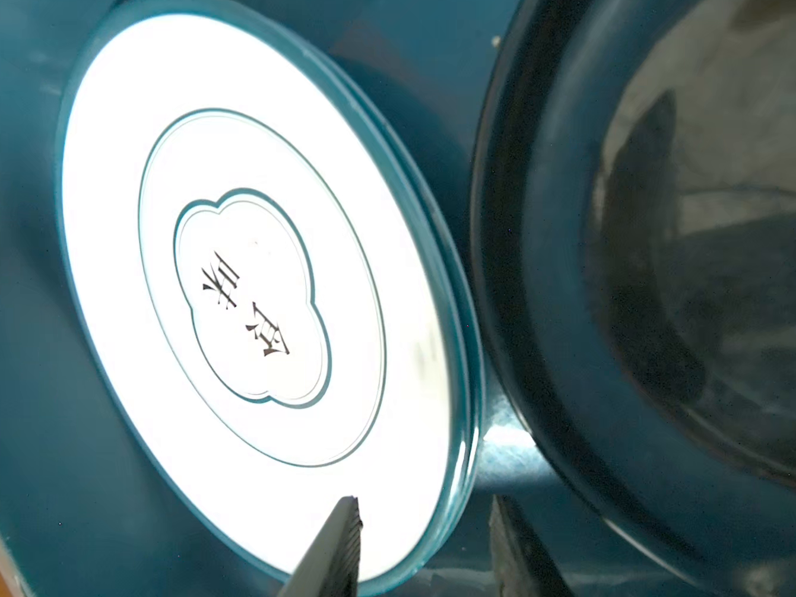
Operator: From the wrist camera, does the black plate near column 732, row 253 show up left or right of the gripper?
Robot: Right for the black plate near column 732, row 253.
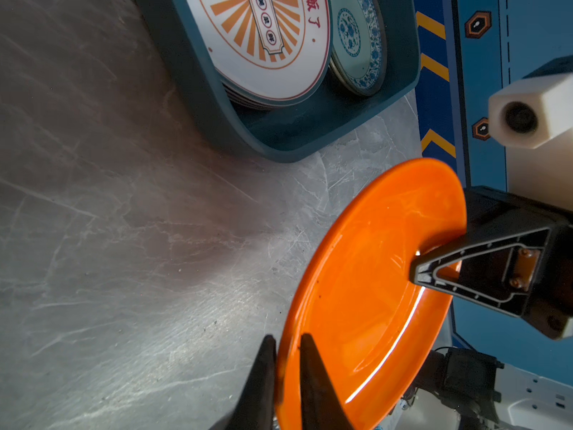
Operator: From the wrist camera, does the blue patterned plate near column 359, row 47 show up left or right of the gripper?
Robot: Right for the blue patterned plate near column 359, row 47.
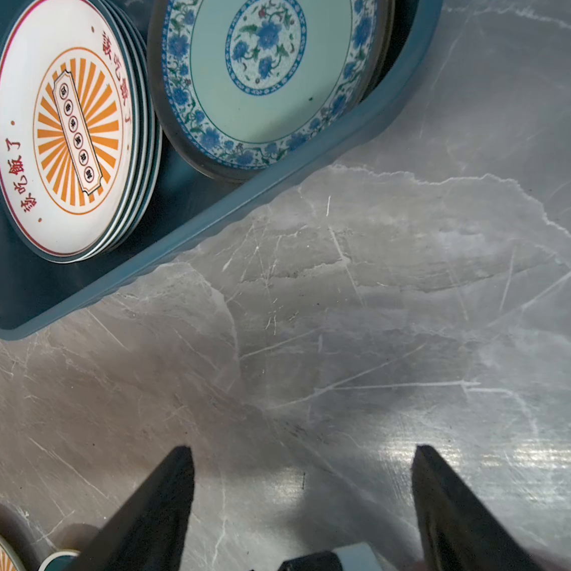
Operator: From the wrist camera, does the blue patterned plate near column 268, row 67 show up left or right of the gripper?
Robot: Left for the blue patterned plate near column 268, row 67.
